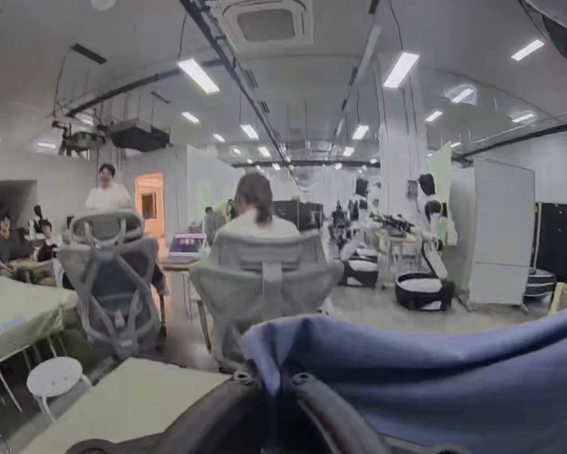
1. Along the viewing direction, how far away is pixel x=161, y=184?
6.50 m
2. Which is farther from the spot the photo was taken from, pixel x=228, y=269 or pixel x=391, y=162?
pixel x=391, y=162
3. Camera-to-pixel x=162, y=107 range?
6.88 m
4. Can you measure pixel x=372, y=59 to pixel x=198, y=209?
6.24 m
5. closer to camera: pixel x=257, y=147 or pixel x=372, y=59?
pixel x=372, y=59
